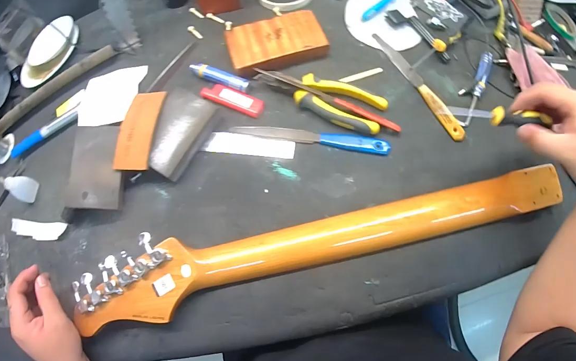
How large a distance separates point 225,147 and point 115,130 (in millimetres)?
142

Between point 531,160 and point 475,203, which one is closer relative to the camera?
point 475,203

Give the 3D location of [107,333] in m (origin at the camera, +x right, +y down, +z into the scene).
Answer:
(-0.233, 0.178, 0.323)

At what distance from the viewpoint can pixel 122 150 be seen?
0.344m

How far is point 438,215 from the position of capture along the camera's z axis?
0.326m

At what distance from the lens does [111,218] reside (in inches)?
14.29

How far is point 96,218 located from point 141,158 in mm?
108

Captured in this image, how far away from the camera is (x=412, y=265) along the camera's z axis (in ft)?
1.113

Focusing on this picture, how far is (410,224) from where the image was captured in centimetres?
32.4

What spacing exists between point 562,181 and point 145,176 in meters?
0.569

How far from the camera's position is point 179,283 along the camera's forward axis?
31.3 cm

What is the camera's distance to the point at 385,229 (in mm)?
325

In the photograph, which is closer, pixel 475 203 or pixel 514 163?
pixel 475 203

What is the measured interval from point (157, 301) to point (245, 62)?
0.297 m

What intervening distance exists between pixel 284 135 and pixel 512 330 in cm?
39.1

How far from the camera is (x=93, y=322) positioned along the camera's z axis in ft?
0.990

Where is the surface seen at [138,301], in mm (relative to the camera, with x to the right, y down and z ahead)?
(-168, 125, 309)

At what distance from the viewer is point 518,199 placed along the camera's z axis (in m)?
0.327

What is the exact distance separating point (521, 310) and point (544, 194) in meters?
0.158

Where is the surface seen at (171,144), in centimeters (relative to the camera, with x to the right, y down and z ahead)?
(-13.6, -4.4, 35.7)
